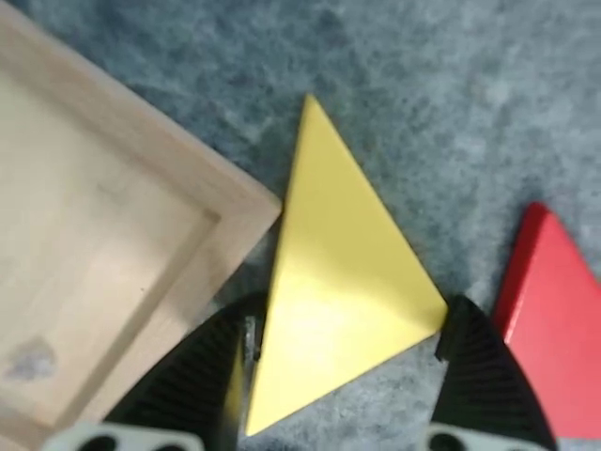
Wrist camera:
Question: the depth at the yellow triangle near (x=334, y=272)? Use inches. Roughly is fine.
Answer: I'd estimate 4 inches.

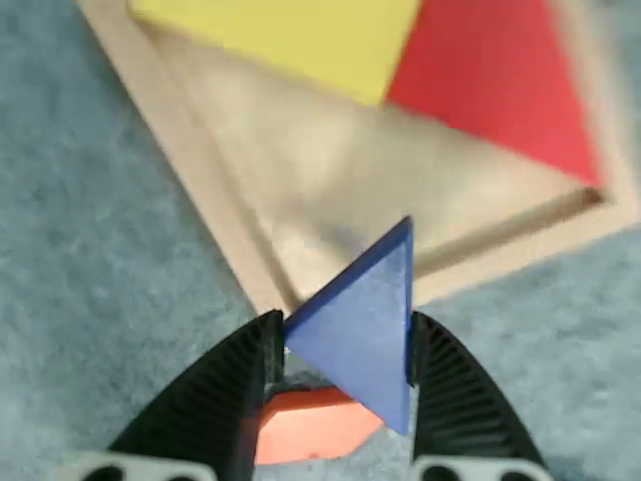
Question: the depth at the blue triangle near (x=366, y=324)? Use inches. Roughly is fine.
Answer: I'd estimate 4 inches.

